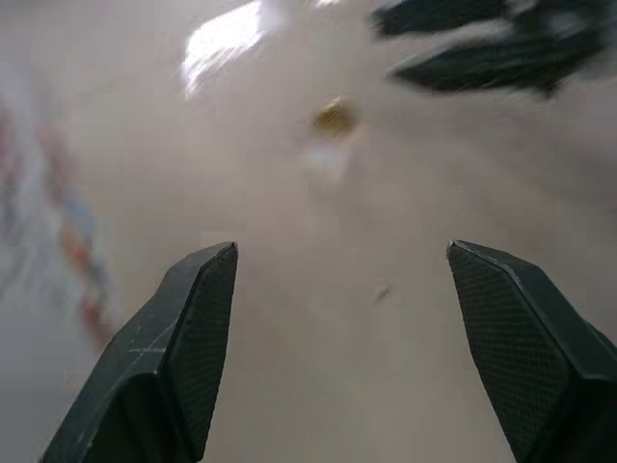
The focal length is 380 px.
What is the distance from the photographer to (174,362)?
0.060m

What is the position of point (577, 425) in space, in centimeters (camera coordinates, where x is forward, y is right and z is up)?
(5.9, 4.2, -3.0)

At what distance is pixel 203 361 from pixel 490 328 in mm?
58

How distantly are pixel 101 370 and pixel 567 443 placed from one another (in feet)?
0.245

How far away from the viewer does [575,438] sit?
0.197 feet

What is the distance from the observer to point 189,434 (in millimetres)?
63

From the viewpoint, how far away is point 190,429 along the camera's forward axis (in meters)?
0.063

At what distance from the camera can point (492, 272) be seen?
0.080 meters

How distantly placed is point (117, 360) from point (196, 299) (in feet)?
0.053

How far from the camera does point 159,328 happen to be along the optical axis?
0.063m

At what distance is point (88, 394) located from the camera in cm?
5.6

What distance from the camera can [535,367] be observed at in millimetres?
64

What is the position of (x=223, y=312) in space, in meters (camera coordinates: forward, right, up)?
(0.084, -0.019, -0.017)

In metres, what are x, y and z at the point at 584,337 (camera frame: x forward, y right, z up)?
(0.061, 0.045, -0.017)

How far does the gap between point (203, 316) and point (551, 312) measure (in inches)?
2.45

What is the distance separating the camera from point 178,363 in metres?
0.061

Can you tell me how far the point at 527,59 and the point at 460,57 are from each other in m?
0.029
